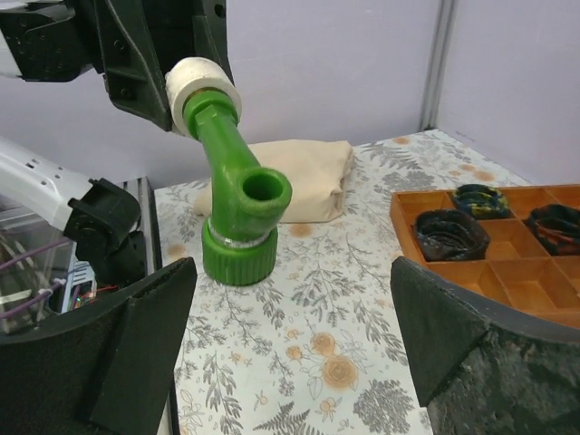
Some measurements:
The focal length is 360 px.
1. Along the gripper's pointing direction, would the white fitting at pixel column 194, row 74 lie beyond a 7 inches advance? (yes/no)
No
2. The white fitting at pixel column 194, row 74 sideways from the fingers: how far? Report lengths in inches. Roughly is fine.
2 inches to the left
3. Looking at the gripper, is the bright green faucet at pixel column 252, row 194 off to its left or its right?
Left
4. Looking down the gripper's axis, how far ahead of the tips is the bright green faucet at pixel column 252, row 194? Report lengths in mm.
Around 7 millimetres
